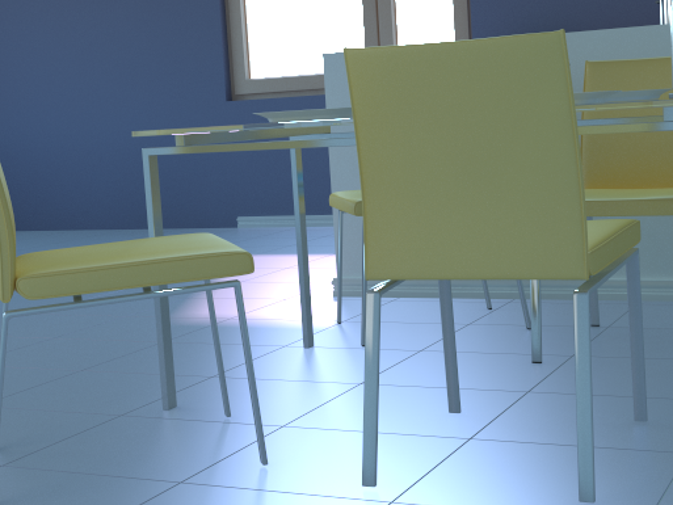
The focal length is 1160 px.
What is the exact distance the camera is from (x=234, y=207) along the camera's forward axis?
21.6 feet

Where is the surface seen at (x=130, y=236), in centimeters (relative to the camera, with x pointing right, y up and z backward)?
(-114, 9, -647)

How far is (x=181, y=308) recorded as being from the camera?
3823 mm

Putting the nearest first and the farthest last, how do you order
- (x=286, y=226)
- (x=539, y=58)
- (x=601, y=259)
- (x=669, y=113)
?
(x=539, y=58), (x=601, y=259), (x=669, y=113), (x=286, y=226)

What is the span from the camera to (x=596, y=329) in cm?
302

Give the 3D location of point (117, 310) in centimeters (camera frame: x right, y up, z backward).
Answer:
(-72, -19, -389)

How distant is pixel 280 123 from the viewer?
7.30 ft

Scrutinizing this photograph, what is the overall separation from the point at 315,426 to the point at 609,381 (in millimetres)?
657

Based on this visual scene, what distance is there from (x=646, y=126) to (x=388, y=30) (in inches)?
167

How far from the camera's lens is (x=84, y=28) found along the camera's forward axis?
6891mm

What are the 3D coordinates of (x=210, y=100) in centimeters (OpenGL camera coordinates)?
(-71, 86, -657)

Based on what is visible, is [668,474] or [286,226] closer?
[668,474]

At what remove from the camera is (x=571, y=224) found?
5.65ft

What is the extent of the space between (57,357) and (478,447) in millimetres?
1478

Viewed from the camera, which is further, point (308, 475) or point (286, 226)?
point (286, 226)

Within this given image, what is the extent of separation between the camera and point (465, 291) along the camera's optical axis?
3657 millimetres

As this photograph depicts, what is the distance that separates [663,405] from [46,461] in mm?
1170

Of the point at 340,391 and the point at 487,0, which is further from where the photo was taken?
the point at 487,0

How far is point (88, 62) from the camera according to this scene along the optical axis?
691 centimetres

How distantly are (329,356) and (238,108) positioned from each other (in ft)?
12.4

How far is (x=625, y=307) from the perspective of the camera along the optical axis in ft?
10.9

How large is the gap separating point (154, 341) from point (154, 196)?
932mm

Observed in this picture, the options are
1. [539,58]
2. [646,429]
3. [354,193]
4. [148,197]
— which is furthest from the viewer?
[354,193]
